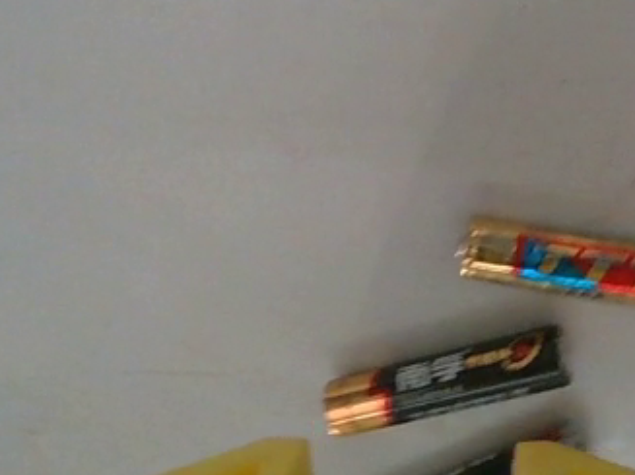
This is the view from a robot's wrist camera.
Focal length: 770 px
1. I'm trying to tell which is farther from the camera, the spot at column 173, row 287 or the spot at column 630, row 404.
spot at column 173, row 287
2. Estimate the distance from the camera to the spot at column 30, row 218. I need it in millimeters. Leave out the unit.
152
3. Estimate the camera's range to the spot at column 167, row 384. I need it in millimeters. Leave out the unit.
155
4. Tell me the distance from the camera to the spot at column 70, row 175. I need it in millimeters. Leave out the unit.
146
5. How far back from the lens is the spot at column 210, row 190, in millimeters? Leave out the unit.
138
6. i need the depth for the spot at column 206, row 454
I need it in millimeters. Leave out the unit.
158
